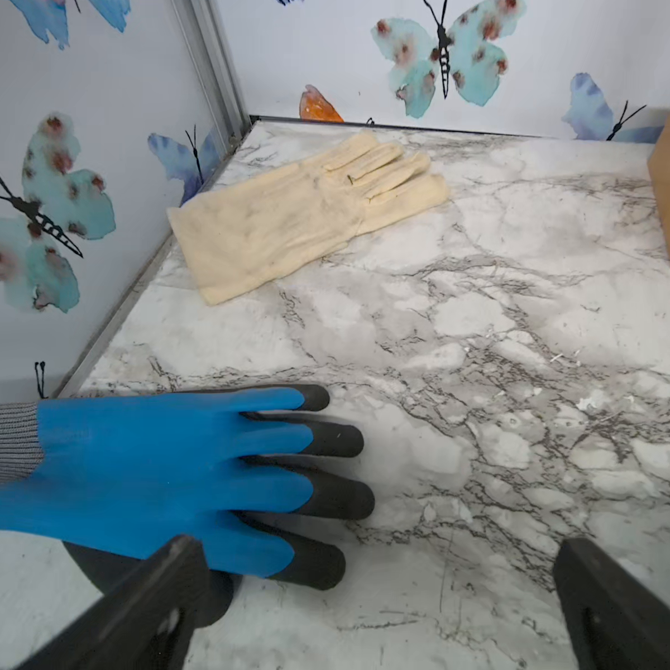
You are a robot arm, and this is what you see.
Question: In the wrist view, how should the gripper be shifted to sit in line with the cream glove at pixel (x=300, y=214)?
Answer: Shift it 0.070 meters left and 0.030 meters up.

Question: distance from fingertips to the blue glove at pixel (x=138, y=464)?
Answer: Approximately 0.169 meters.

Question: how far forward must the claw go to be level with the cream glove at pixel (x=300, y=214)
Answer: Around 0.295 meters forward.

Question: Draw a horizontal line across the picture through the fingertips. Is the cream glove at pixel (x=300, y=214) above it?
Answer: Yes.

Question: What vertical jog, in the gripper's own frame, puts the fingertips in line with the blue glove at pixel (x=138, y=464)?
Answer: Shift 0.059 meters down.

